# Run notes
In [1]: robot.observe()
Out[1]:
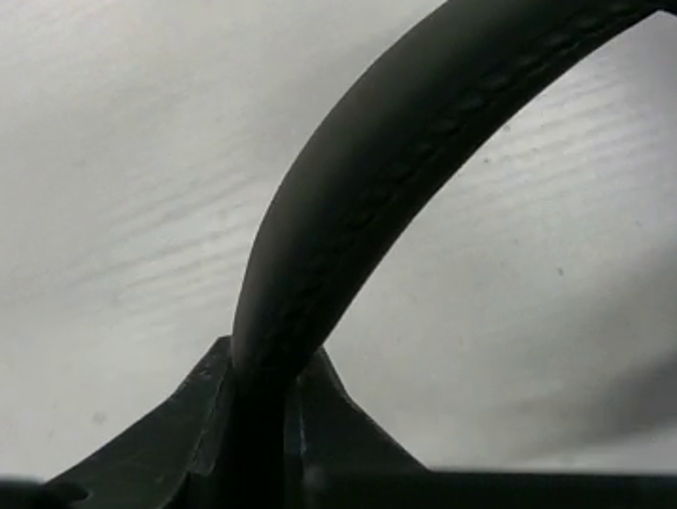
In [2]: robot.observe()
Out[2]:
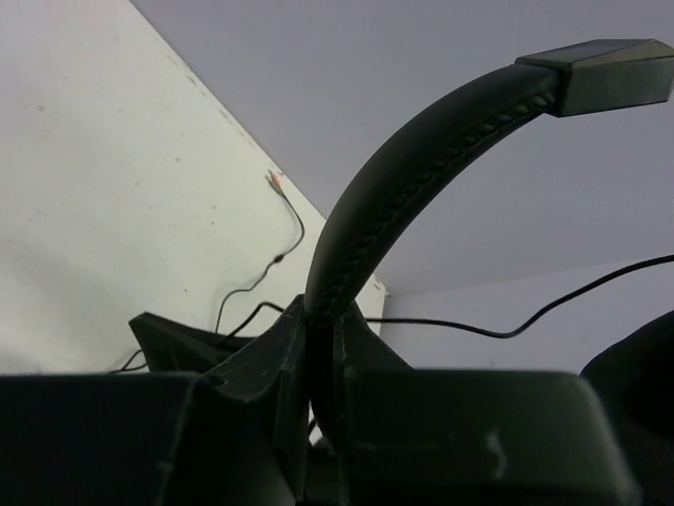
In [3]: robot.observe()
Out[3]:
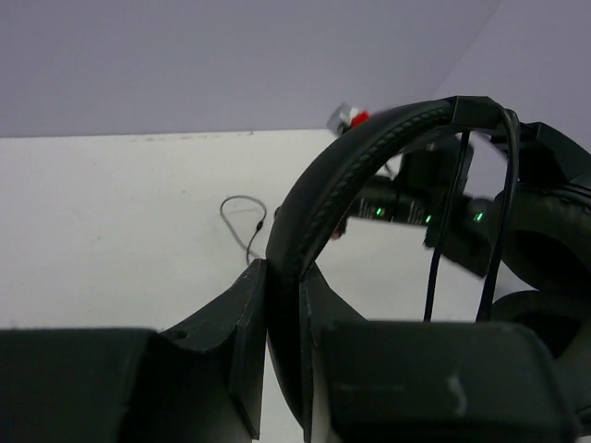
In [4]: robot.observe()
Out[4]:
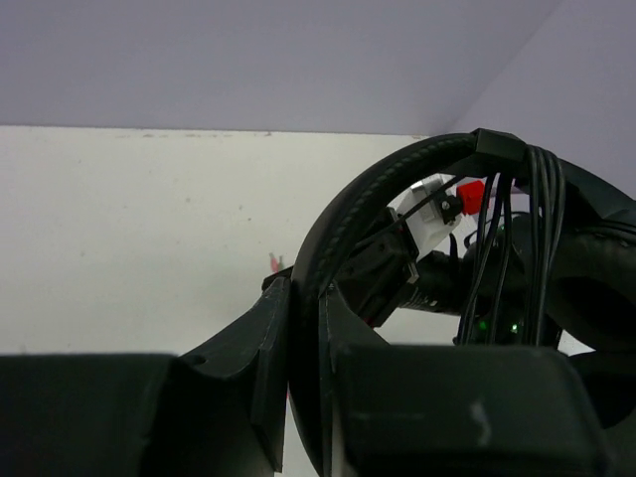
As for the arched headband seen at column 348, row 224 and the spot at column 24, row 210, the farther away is the spot at column 24, row 210.
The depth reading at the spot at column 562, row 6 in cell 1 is 0.083 meters.
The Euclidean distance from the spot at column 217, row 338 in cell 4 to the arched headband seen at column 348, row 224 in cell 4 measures 0.056 meters.
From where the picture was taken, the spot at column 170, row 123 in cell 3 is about 0.777 meters away.
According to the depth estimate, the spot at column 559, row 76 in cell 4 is 0.743 meters from the camera.
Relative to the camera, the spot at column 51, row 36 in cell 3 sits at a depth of 0.555 meters.
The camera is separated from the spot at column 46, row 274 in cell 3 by 0.580 meters.
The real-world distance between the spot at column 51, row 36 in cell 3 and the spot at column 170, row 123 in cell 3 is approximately 0.257 meters.
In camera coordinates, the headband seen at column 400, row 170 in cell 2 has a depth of 0.090 meters.
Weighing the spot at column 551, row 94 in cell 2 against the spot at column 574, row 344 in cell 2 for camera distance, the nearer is the spot at column 551, row 94 in cell 2.
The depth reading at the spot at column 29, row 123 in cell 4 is 0.623 meters.
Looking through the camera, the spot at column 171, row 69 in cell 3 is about 0.668 meters away.
